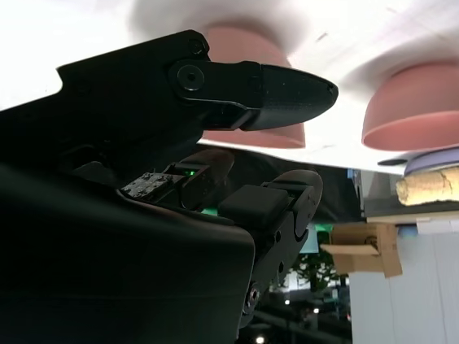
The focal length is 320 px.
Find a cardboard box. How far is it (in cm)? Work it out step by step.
Position in the image: (362, 246)
Edge pixels: (324, 250), (396, 250)
Size in pixels = 396 − 324 = 72 px
True size ≈ 42.9 cm
Distance = focal length × true size ÷ size in pixels = 320 × 42.9 ÷ 72 = 190.7 cm
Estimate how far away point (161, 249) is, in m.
0.065
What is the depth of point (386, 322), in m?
1.993
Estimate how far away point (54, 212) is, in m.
0.055
